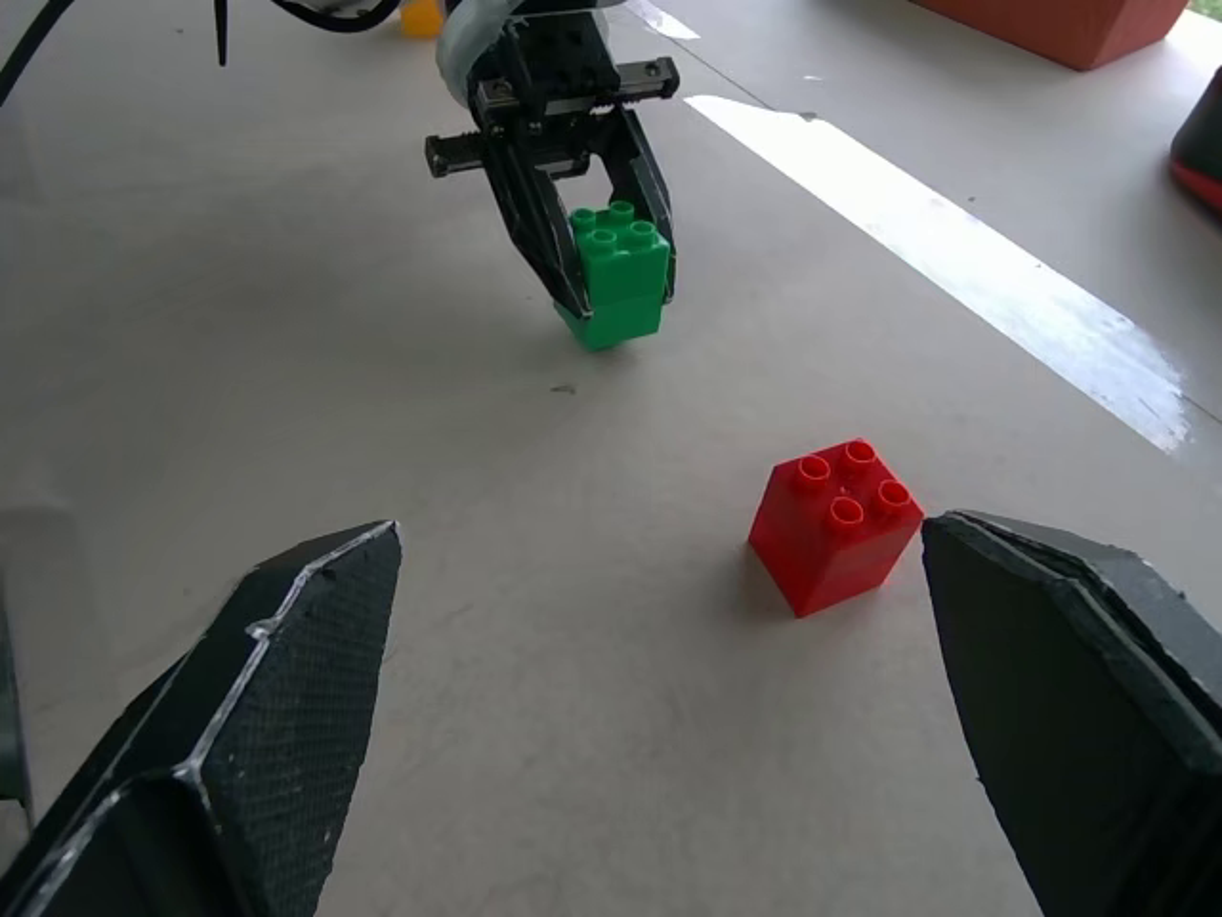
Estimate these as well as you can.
<question>What does the red cube at (837, 516) measure across (centimetres)? Roughly is fine.</question>
<answer>4 cm</answer>
<question>how far away is the green cube at (625, 253) from the camera in this shot
[centimetres] Roughly is fine.</question>
<answer>Estimated at 25 cm.</answer>
<question>What distance separates the red cube at (837, 516) from the camera (centimetres)? Roughly is fine.</question>
<answer>About 20 cm.</answer>
